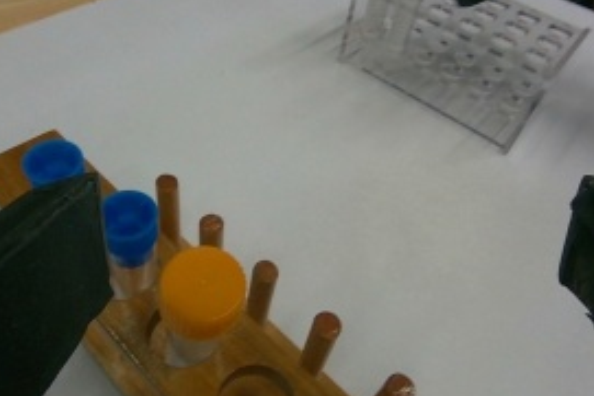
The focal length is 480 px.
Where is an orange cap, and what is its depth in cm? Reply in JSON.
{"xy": [202, 283], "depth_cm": 11.4}
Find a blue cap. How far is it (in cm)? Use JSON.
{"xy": [130, 206], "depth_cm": 13.1}
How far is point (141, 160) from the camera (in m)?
0.30
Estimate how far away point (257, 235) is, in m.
0.28
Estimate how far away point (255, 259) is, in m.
0.26
